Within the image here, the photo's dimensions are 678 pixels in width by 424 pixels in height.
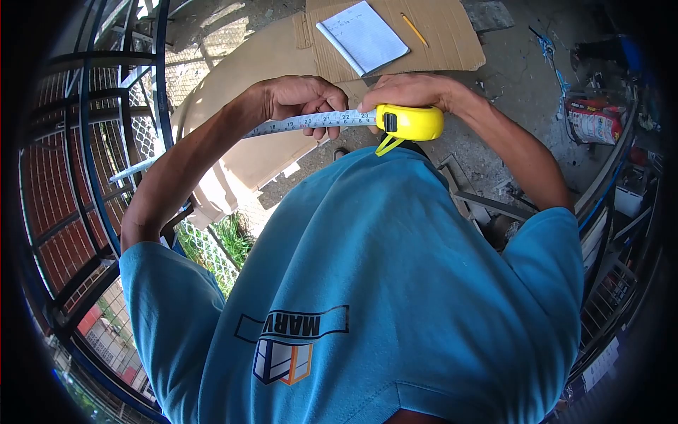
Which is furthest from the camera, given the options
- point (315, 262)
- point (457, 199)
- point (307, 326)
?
point (457, 199)

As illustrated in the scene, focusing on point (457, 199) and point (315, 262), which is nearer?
point (315, 262)

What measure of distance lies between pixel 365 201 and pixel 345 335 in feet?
0.659

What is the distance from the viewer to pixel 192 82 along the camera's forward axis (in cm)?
104.9

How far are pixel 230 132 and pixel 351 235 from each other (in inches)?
7.54

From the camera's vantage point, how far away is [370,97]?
0.235 meters

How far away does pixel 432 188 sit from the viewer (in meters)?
0.377

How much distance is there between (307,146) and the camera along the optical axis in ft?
1.853

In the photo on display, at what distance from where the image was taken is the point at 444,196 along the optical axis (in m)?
0.363

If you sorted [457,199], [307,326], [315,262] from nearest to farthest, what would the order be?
1. [307,326]
2. [315,262]
3. [457,199]

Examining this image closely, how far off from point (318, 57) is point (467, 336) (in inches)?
23.62

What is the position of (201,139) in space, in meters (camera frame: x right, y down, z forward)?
(-0.161, -0.077, 0.193)

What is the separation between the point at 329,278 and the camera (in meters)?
0.206

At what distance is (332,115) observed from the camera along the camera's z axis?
0.271 metres

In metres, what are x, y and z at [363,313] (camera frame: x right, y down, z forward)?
(0.014, 0.087, 0.167)

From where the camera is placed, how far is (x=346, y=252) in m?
0.232

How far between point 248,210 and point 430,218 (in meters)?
1.420

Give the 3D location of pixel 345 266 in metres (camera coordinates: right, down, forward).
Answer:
(-0.001, 0.058, 0.213)

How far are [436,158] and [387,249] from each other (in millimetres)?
1189

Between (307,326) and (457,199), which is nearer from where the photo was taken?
(307,326)

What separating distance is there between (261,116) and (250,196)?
1.313 m

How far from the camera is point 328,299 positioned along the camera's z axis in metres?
0.182
